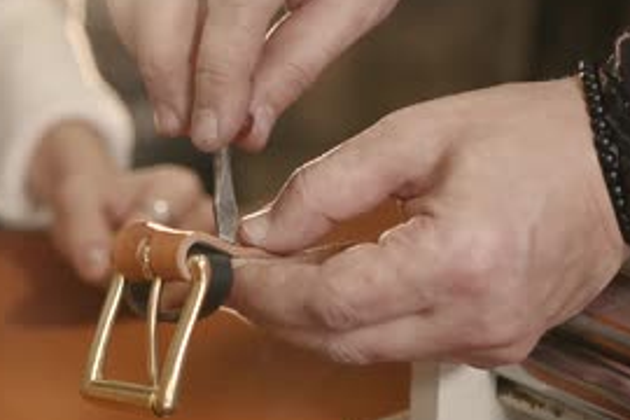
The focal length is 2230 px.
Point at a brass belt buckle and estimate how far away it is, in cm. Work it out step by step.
Position in the image: (176, 353)
Endpoints: (115, 400), (199, 255)
Apparent size = √((199 − 115)² + (400 − 255)²) = 168 px
Physical size ≈ 5.5 cm
Distance = focal length × physical size / apparent size = 2230 × 5.5 / 168 = 73.0 cm
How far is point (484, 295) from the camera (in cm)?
73.9
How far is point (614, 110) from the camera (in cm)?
74.8
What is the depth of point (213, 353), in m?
0.928
